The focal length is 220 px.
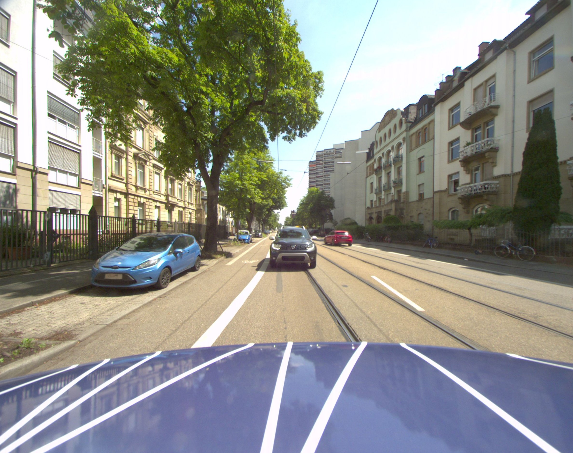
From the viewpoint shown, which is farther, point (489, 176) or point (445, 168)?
point (445, 168)

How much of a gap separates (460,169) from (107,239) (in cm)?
2888

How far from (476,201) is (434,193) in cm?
585

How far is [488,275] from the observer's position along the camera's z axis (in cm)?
810

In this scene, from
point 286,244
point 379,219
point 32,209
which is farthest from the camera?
point 379,219

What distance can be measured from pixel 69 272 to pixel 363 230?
3174 cm

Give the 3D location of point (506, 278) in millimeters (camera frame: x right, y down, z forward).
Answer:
(7867, 1847, 7600)

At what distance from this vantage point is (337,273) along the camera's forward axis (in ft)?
27.0

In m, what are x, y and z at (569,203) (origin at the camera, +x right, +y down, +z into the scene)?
(17.56, -1.41, 13.26)

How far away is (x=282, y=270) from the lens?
28.5 ft

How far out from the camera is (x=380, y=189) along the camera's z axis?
3875 cm

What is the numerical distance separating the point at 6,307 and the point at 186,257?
3736mm

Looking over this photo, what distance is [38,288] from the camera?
5775 millimetres

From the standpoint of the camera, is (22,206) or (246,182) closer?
(22,206)

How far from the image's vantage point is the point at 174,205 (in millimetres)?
29247

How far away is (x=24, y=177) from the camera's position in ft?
40.4

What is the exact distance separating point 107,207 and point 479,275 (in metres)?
24.2

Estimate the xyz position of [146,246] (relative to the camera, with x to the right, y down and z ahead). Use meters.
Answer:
(-4.41, 0.63, 7.01)

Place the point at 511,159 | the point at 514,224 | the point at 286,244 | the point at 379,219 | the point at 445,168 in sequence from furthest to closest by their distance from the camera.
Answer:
the point at 379,219, the point at 445,168, the point at 511,159, the point at 514,224, the point at 286,244

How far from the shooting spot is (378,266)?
978 cm

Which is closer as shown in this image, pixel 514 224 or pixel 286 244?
pixel 286 244

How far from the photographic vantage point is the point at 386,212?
105 feet

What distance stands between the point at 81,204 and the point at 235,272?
14617 millimetres
